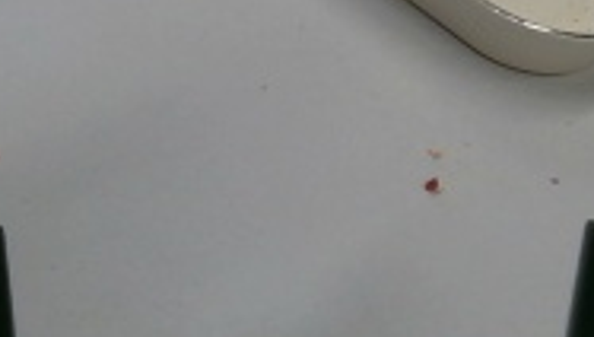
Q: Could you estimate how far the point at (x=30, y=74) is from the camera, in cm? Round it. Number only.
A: 17
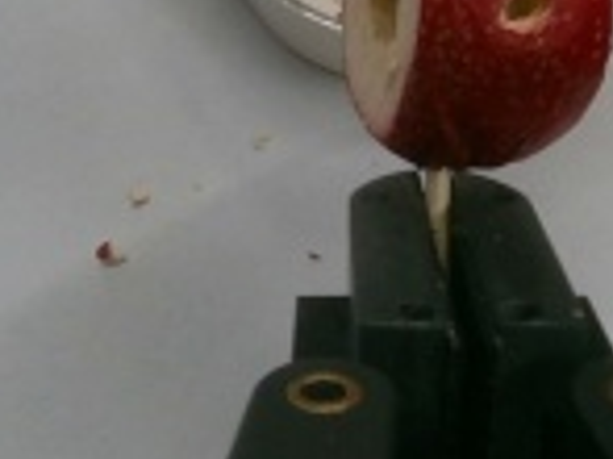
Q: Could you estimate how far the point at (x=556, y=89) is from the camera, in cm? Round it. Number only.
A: 8
